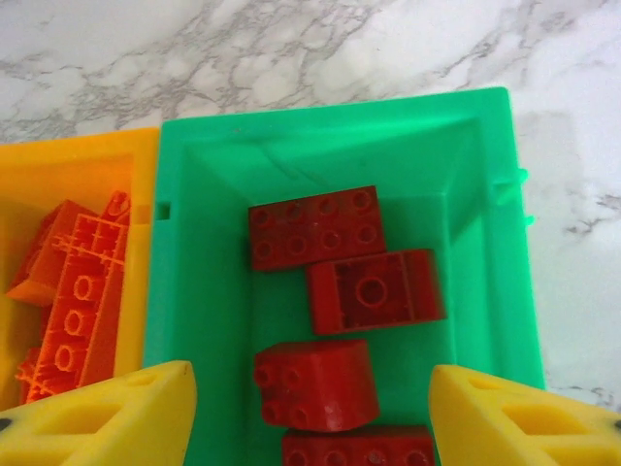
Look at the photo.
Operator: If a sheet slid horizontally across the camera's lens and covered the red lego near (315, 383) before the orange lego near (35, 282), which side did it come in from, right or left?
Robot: right
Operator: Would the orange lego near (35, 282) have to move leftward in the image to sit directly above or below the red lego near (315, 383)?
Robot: no
